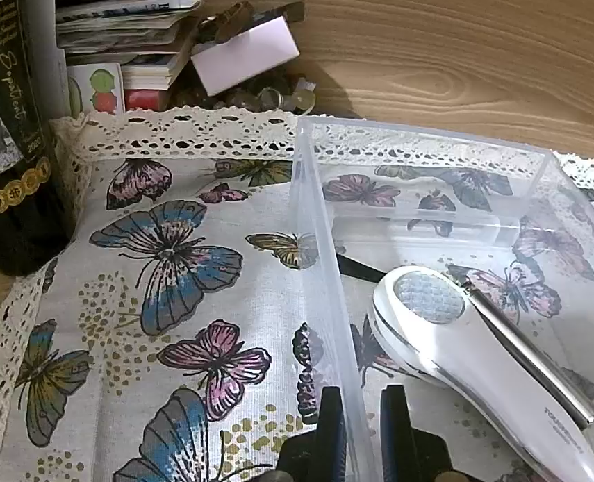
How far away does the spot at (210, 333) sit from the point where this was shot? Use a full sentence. The estimated depth of the spot at (210, 333) from the camera is 20.1 centimeters.
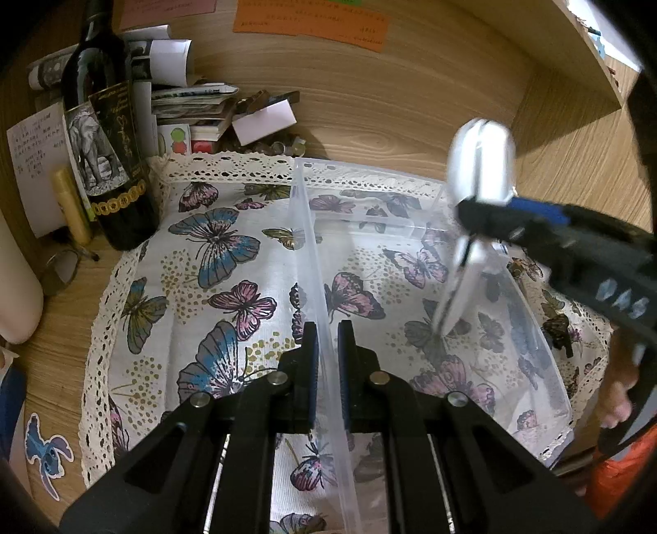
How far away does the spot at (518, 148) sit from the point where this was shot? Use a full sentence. The estimated depth of the spot at (518, 148) from the camera is 35.4 centimeters.
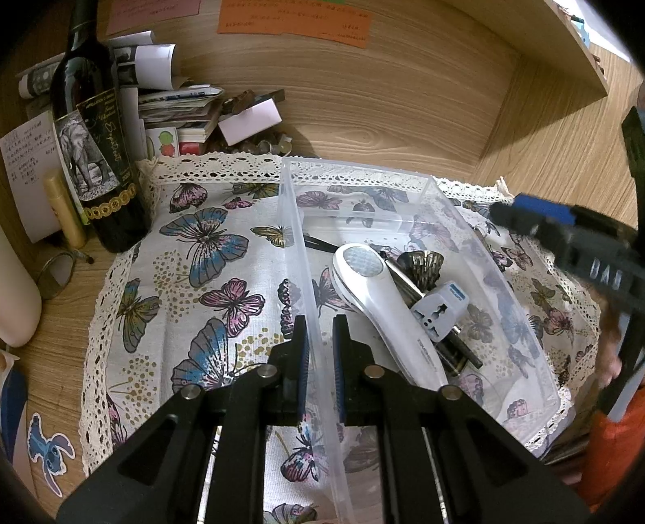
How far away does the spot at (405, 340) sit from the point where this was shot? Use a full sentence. The estimated depth of the spot at (405, 340) from the camera is 16.2 centimeters.
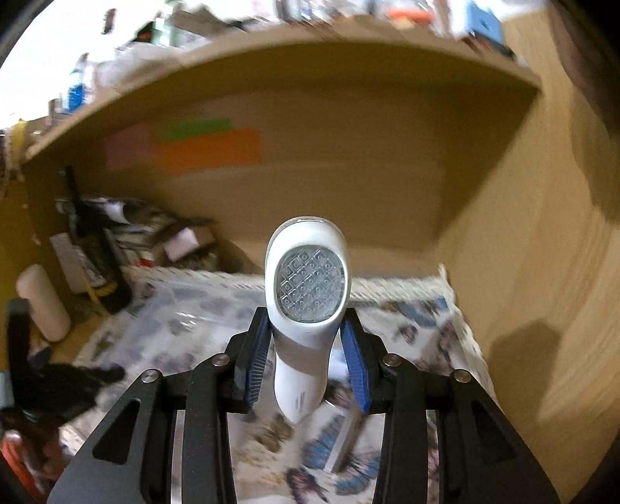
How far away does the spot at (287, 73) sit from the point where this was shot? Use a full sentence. The estimated depth of the spot at (287, 73) from the camera is 21.9 centimeters.
